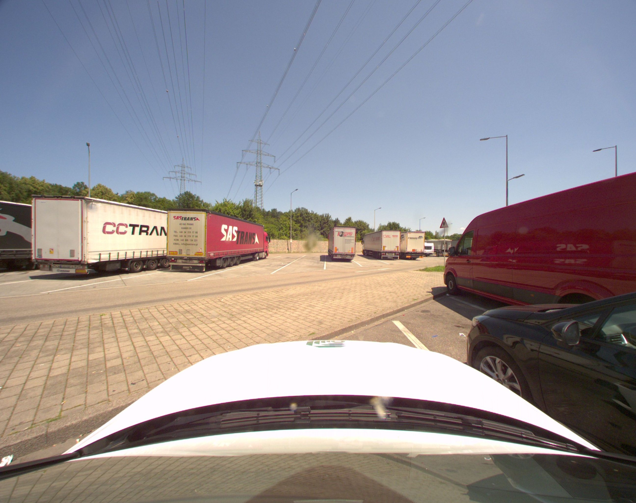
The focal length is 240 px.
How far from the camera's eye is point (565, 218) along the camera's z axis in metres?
3.99

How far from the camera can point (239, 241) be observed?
2058 centimetres

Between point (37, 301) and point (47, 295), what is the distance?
1.43m

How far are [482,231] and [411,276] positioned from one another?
6172 mm

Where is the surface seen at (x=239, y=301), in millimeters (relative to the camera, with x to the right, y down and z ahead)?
(-2234, 1375, 6432)

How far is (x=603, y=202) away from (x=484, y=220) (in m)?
2.93

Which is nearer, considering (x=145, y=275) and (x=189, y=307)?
(x=189, y=307)

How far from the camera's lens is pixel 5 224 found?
13.2 m

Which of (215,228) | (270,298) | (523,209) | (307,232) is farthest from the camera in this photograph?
(307,232)

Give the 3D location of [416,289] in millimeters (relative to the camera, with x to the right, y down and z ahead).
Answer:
(3289, 1377, 8333)

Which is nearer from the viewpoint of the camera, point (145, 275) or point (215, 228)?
point (145, 275)

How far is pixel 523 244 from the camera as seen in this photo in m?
4.85

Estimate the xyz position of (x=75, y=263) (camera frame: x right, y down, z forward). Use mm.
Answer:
(-11968, 644, 11533)

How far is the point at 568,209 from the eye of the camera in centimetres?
394

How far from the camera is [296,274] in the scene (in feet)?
48.2

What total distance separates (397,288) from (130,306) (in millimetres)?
8194

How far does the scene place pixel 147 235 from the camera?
15379 mm

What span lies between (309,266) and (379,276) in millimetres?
10505

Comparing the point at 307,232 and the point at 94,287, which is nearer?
the point at 94,287

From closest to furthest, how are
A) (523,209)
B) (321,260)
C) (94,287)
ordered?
(523,209)
(94,287)
(321,260)

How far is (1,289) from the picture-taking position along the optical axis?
9.35m

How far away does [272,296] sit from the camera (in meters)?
7.13

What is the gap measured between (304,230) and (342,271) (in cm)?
3903
